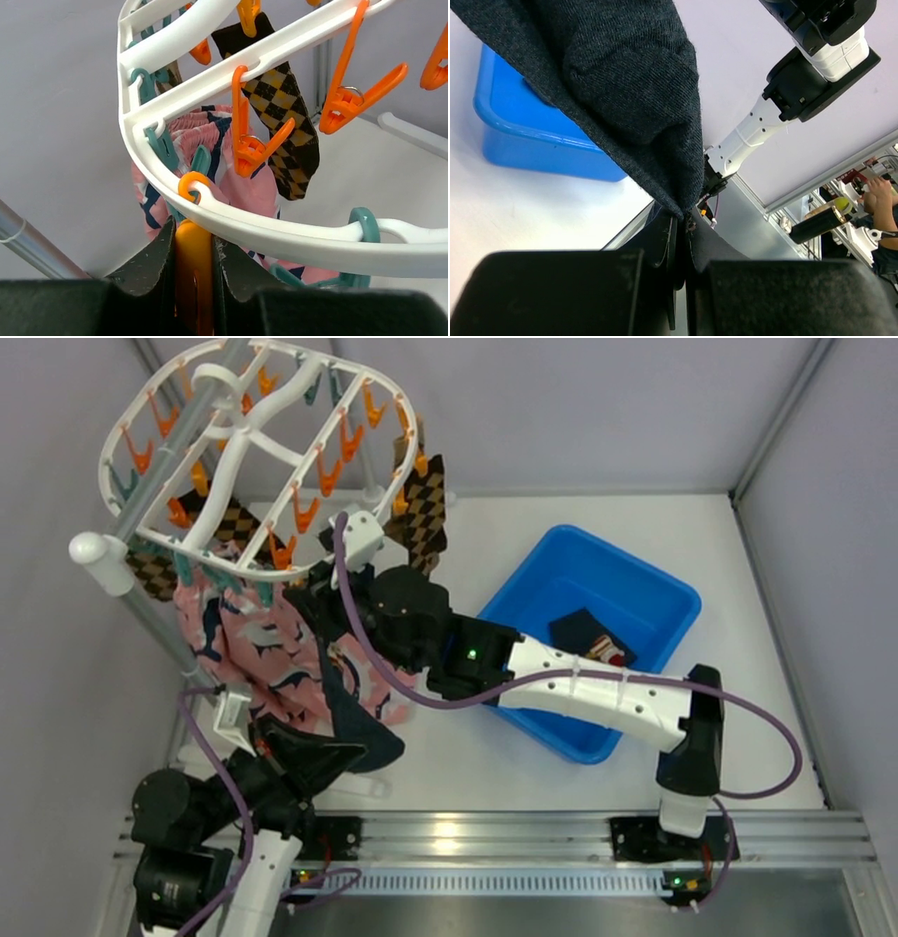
(1) Robot, is the orange clip at <194, 245> under 88 mm from your finger tips? Reply YES or NO.
Solution: YES
